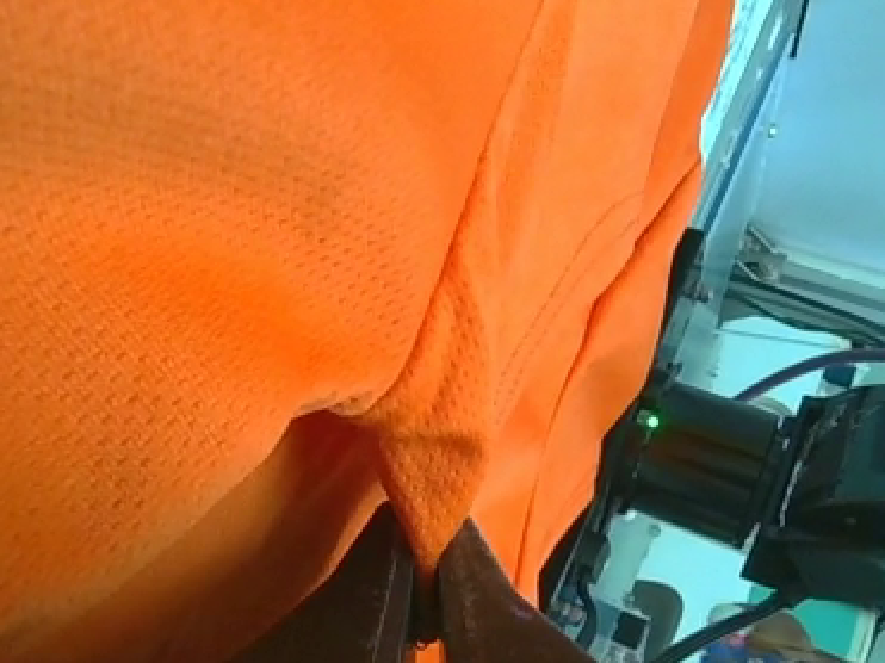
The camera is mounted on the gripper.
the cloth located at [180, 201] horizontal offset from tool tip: 2 cm left
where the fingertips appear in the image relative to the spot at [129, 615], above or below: above
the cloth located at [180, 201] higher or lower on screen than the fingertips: higher
